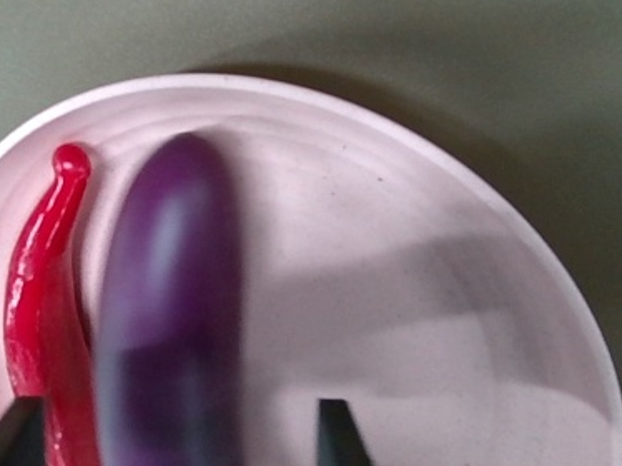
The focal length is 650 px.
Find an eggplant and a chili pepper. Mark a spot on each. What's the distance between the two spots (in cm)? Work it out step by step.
Eggplant: at (172, 343), depth: about 16.0 cm
Chili pepper: at (47, 308), depth: about 19.1 cm
Difference across the image: about 3.9 cm
Depth difference = 19.1 - 16.0 = 3.1 cm
Total distance = sqrt(difference across the image^2 + depth difference^2) = sqrt(3.9^2 + 3.1^2) = 5.0 cm
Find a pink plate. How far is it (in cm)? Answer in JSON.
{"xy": [464, 308], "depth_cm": 16.5}
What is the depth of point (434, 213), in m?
0.156
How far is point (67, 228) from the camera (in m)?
0.187
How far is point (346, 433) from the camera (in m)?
0.136
